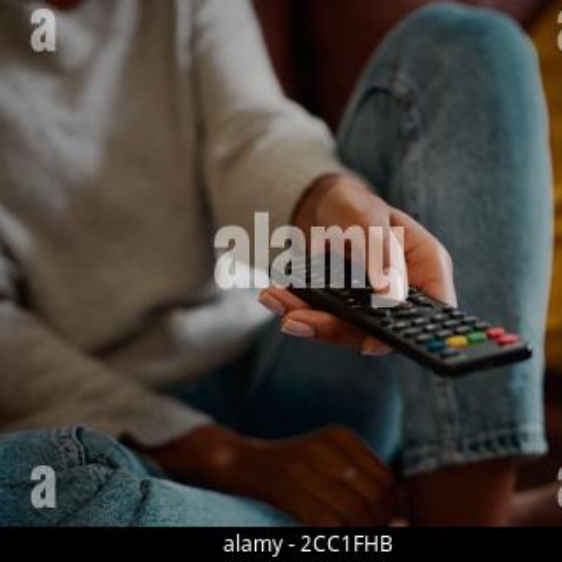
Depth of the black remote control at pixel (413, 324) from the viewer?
about 734 mm
